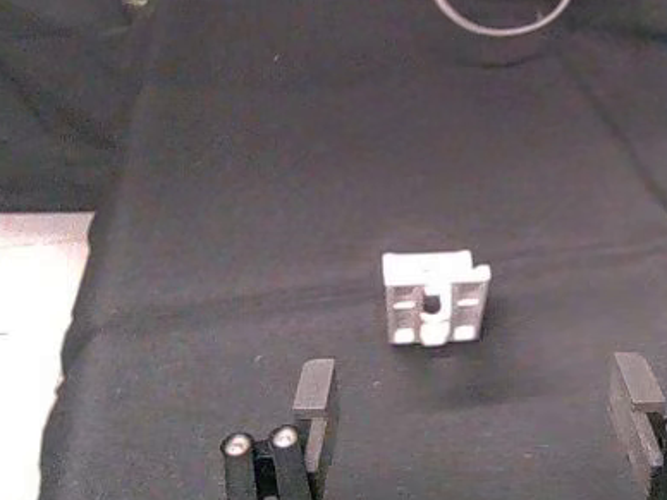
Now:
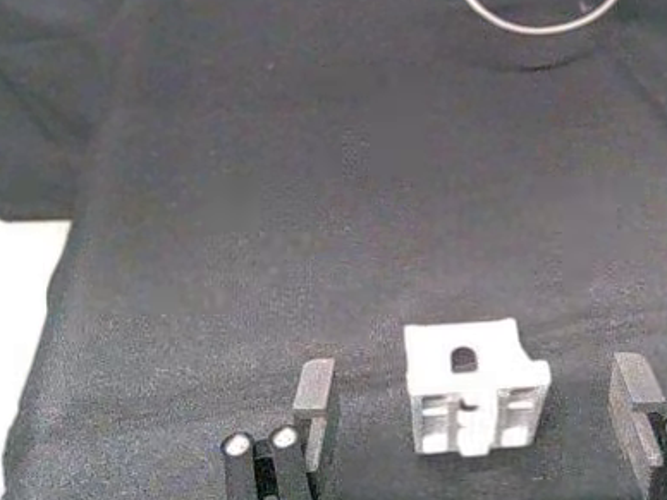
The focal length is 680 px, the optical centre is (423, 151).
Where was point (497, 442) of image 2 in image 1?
[451, 335]
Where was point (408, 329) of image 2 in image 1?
[385, 256]
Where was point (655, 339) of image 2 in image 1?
[580, 271]
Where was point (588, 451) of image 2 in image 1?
[521, 345]
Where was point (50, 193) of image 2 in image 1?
[48, 186]
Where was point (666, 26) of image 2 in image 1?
[608, 34]
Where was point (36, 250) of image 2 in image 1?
[29, 240]
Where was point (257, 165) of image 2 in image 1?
[265, 135]
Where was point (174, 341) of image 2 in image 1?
[201, 264]
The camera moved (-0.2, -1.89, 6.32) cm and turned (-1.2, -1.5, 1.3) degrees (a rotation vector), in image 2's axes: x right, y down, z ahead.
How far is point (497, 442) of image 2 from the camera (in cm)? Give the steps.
In image 1: (451, 335)
Lens distortion: small
Without the rotation = (451, 335) rotated by (1.2, 1.5, -1.3) degrees = (473, 319)
Disparity in y = 319 − 442 = -123 px
Pixels from centre = 319 − 151 = 168 px
Depth = (focal length × move down − pixels from centre × move ahead) ÷ disparity = (680 × (-1.89) − 168 × 6.32) ÷ (-123) = (-1285.2 − 1061.76) ÷ (-123) = -2346.96 ÷ (-123) = 19.1 cm
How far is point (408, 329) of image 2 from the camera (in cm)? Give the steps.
In image 1: (385, 256)
Lens distortion: small
Without the rotation = (385, 256) rotated by (1.2, 1.5, -1.3) degrees = (405, 242)
Disparity in y = 242 − 329 = -87 px
Pixels from centre = 242 − 151 = 91 px
Depth = (focal length × move down − pixels from centre × move ahead) ÷ disparity = (680 × (-1.89) − 91 × 6.32) ÷ (-87) = (-1285.2 − 575.12) ÷ (-87) = -1860.32 ÷ (-87) = 21.4 cm
